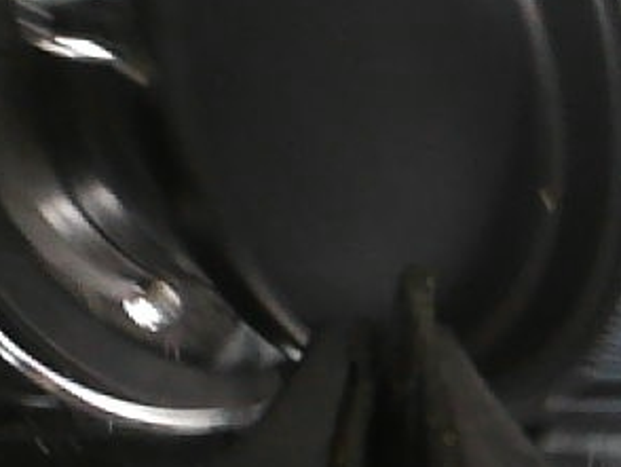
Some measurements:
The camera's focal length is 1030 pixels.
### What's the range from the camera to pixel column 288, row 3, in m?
I'd say 0.230 metres.

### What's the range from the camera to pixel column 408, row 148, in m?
I'd say 0.253 metres.

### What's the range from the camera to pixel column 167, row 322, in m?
I'd say 0.256 metres.

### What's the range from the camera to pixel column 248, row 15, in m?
I'd say 0.218 metres.

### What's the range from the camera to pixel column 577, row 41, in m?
I'd say 0.282 metres.

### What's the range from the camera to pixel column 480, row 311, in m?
I'd say 0.255 metres.

